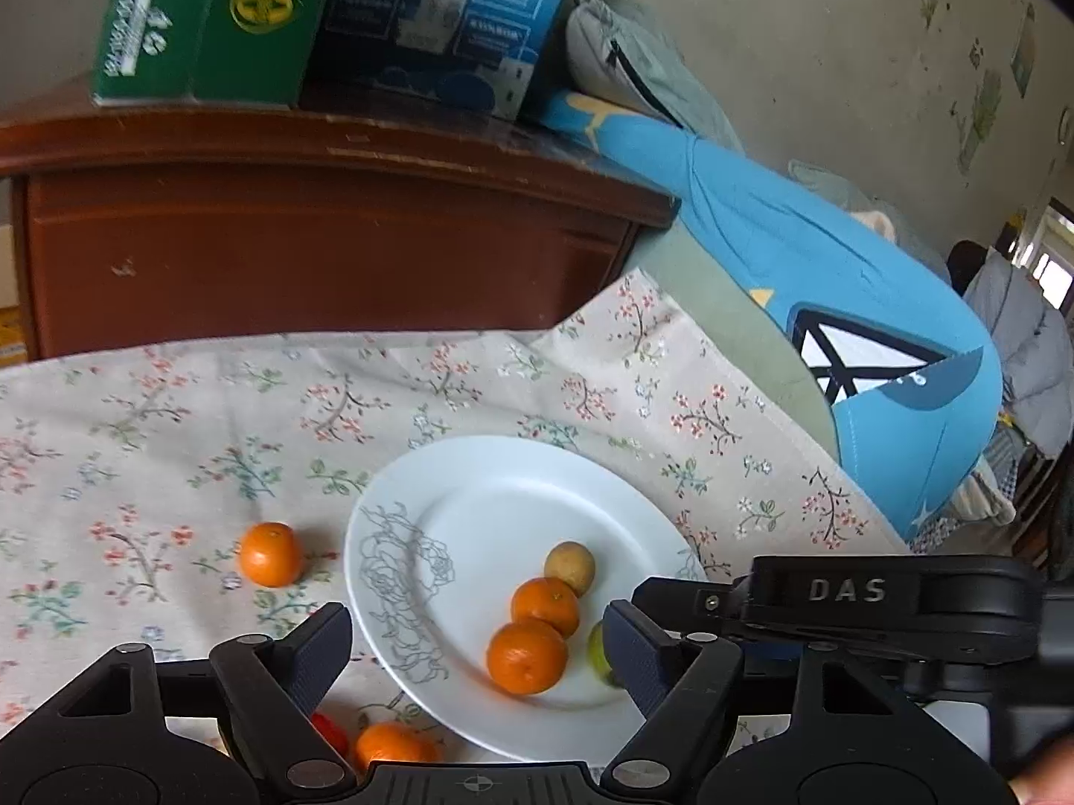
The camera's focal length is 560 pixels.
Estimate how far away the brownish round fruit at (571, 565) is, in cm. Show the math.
Physical size ≈ 2.6 cm
Endpoints: (550, 552), (593, 579)
Size in the image = √((593 − 550)² + (579 − 552)²) = 51 px
Depth = focal length × physical size / size in the image = 560 × 2.6 / 51 = 28.5 cm
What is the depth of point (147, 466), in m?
0.258
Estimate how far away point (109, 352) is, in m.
0.290
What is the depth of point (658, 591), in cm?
18.7
